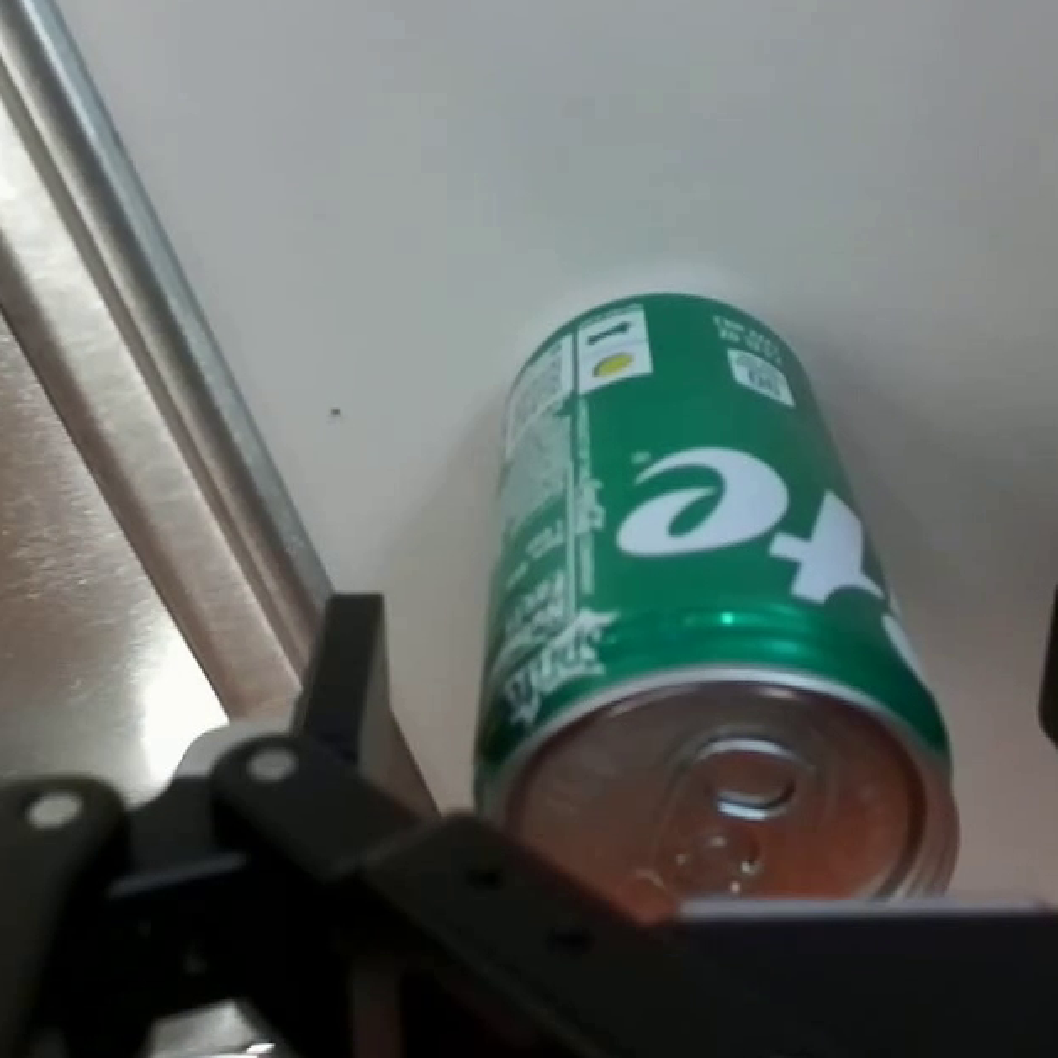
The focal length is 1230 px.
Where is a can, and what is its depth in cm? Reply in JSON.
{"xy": [710, 742], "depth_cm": 13.9}
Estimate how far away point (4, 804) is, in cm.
10.7
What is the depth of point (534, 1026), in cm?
7.8
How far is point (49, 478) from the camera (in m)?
0.361
